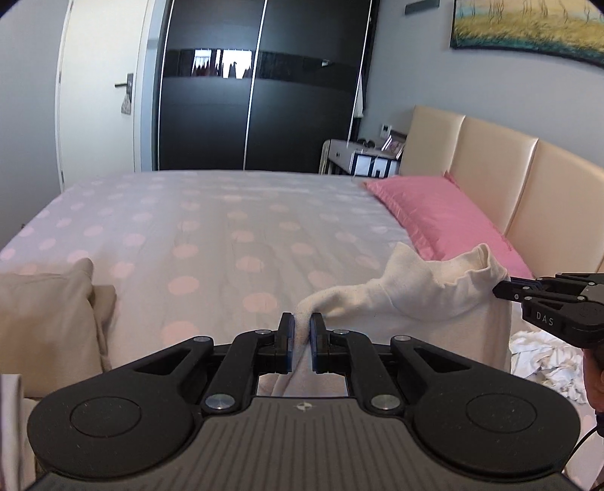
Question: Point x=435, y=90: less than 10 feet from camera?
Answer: yes

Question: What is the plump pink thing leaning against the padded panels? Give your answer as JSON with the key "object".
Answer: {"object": "pillow"}

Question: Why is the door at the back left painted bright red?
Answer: It isn't red; it's white.

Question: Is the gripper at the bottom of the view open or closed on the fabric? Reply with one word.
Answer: Closed

